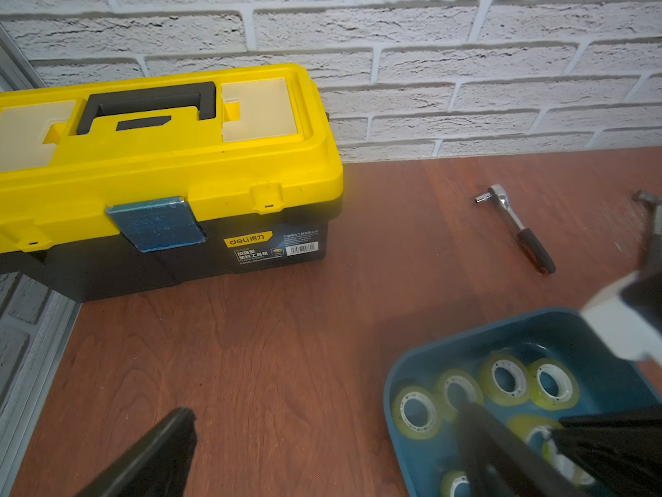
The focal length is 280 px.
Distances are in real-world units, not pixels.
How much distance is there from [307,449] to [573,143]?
676 millimetres

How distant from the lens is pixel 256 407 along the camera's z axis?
306 mm

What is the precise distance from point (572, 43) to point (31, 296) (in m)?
0.833

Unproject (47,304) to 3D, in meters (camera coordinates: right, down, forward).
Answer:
(-0.408, 0.075, 0.396)

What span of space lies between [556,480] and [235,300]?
0.353 metres

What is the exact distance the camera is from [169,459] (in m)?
0.069

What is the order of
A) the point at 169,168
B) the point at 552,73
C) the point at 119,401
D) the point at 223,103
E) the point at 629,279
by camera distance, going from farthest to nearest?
1. the point at 552,73
2. the point at 119,401
3. the point at 223,103
4. the point at 169,168
5. the point at 629,279

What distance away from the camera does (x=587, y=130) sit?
52.7cm

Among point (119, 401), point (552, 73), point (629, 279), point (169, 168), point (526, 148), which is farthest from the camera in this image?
point (526, 148)

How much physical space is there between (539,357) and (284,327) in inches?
12.02

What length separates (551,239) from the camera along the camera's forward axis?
0.430m

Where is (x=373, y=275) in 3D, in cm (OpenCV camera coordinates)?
(5.9, 3.6, 39.2)

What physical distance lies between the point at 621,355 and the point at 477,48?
422mm

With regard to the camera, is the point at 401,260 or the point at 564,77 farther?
the point at 564,77

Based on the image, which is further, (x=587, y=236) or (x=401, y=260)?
(x=587, y=236)

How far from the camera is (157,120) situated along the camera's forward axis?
0.881 feet

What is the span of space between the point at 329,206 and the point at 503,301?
269 millimetres

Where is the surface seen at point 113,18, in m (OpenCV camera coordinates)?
(-0.269, -0.266, 0.351)

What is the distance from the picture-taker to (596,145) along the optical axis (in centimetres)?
55.7

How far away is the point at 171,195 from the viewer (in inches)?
9.85

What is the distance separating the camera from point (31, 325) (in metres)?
0.377

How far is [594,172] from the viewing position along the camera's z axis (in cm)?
50.4

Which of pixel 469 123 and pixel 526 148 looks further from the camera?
pixel 526 148
